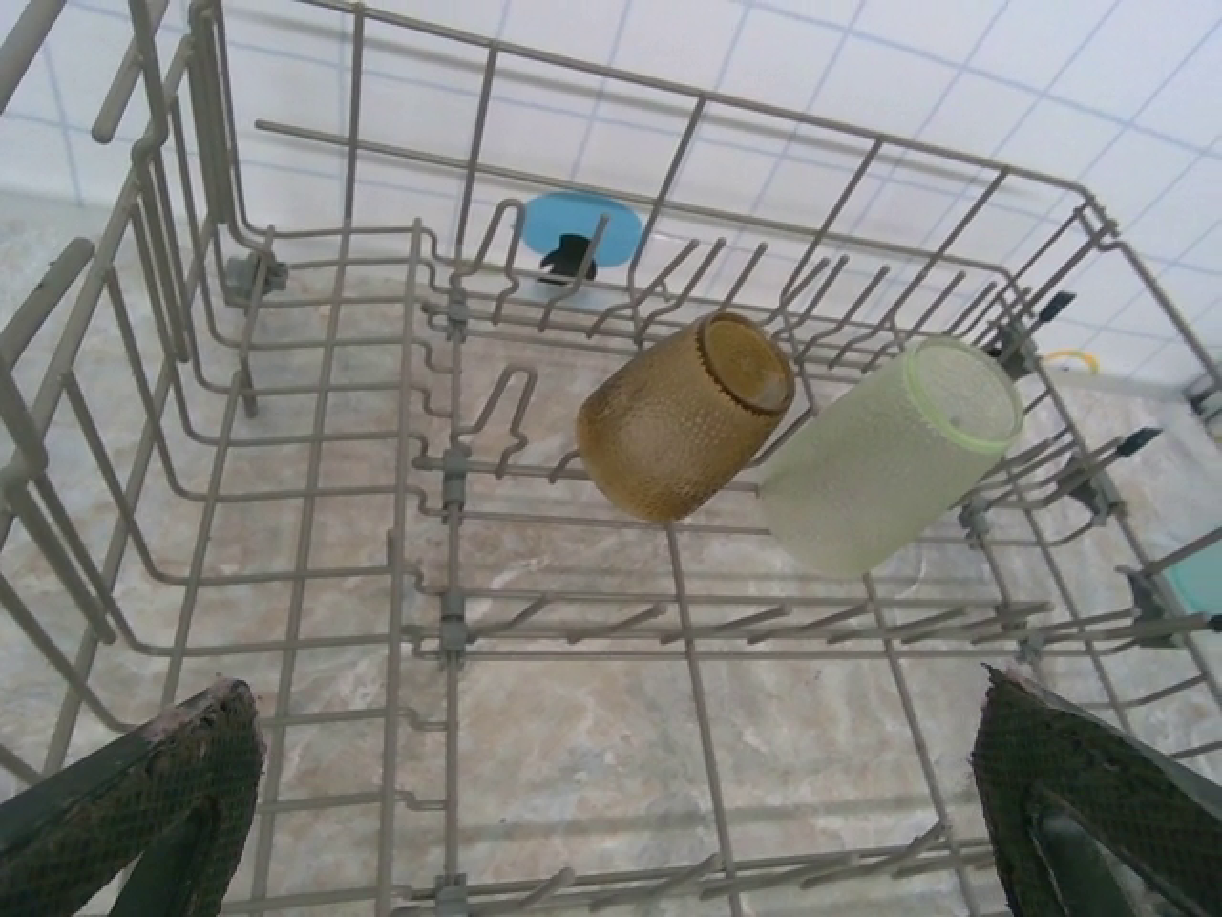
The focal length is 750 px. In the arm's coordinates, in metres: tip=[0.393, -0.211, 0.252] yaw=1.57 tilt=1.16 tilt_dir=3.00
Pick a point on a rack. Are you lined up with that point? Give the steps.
Rack: at (354, 405)
Where the gripper would land, going straight down: below the image
Error right in the image ≈ -0.071 m
Error up in the image ≈ 0.240 m
Image right, in the arm's axes = (cos(yaw), sin(yaw)) = (cos(1.57), sin(1.57)) = (0.001, 1.000)
Image up, in the arm's axes = (-sin(yaw), cos(yaw)) = (-1.000, 0.001)
Move = error right × image right + error up × image up = -0.071 × (0.001, 1.000) + 0.240 × (-1.000, 0.001) = (-0.240, -0.071) m
Goal = tip + move = (0.393, -0.211) + (-0.240, -0.071) = (0.153, -0.282) m
Distance to move = √((-0.240)² + (-0.071)²) = 0.250 m
Lined up (within 0.02 m)? 0.250 ≥ 0.02, so no
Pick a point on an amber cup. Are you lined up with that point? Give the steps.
Amber cup: at (694, 405)
Where the gripper would land, going straight down: below the image
Error right in the image ≈ 0.068 m
Error up in the image ≈ 0.164 m
Image right, in the arm's axes = (cos(yaw), sin(yaw)) = (cos(1.57), sin(1.57)) = (0.001, 1.000)
Image up, in the arm's axes = (-sin(yaw), cos(yaw)) = (-1.000, 0.001)
Move = error right × image right + error up × image up = 0.068 × (0.001, 1.000) + 0.164 × (-1.000, 0.001) = (-0.164, 0.068) m
Goal = tip + move = (0.393, -0.211) + (-0.164, 0.068) = (0.229, -0.143) m
Distance to move = √((-0.164)² + 0.068²) = 0.178 m
Lined up (within 0.02 m)? 0.178 ≥ 0.02, so no
